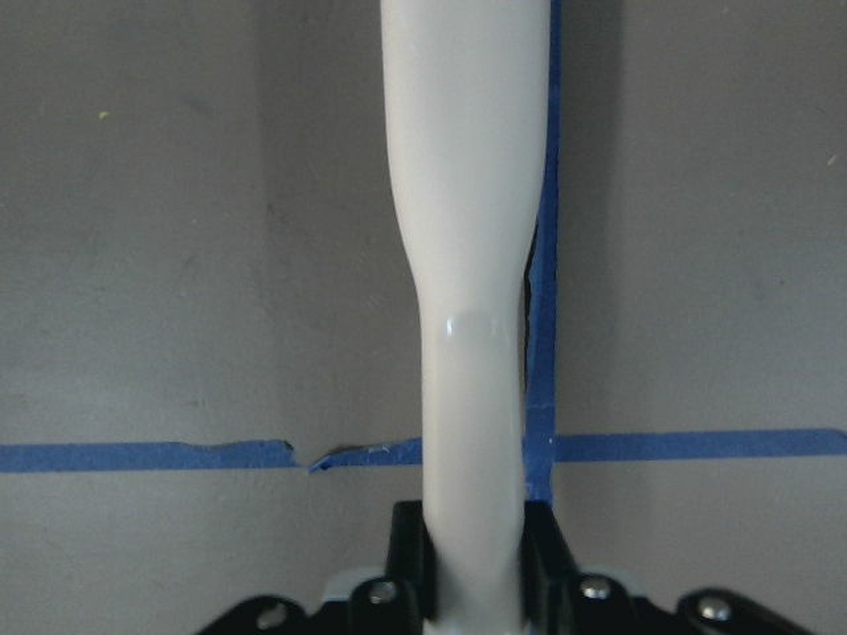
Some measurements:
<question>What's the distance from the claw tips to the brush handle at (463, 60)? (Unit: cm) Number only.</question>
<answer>11.8</answer>
